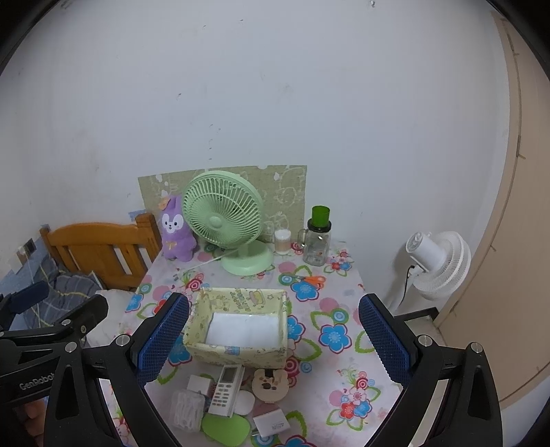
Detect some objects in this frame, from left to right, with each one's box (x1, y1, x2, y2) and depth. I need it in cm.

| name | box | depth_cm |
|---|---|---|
| purple plush toy | [162, 195, 197, 262] | 65.5 |
| green desk fan | [182, 171, 273, 276] | 46.2 |
| floral storage box | [183, 288, 287, 369] | 46.4 |
| white small box | [187, 375, 213, 397] | 32.5 |
| white remote control | [208, 365, 245, 417] | 32.4 |
| orange scissors | [291, 275, 326, 290] | 60.5 |
| glass jar | [298, 219, 331, 266] | 61.6 |
| white fan | [405, 232, 471, 301] | 59.9 |

